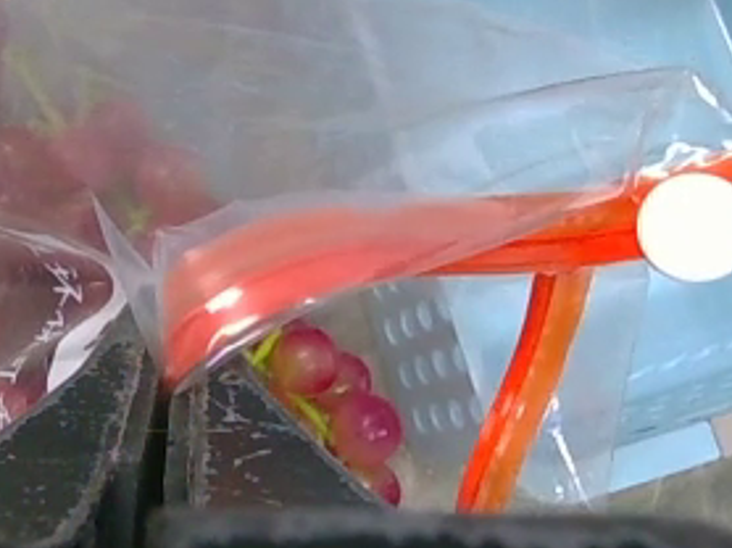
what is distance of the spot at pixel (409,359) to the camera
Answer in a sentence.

It's roughly 33.0 cm from the lens.

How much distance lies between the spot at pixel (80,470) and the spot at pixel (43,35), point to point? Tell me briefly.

Close to 29.0 cm.

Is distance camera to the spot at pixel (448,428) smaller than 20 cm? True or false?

False

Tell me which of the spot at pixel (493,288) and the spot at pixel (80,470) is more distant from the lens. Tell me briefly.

The spot at pixel (493,288), by depth.

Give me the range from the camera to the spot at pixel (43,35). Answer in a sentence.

The depth is 34.5 cm.

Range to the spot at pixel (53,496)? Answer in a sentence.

I'd say 8.0 cm.

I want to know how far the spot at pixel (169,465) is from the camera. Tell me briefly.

Roughly 9.6 cm from the viewpoint.

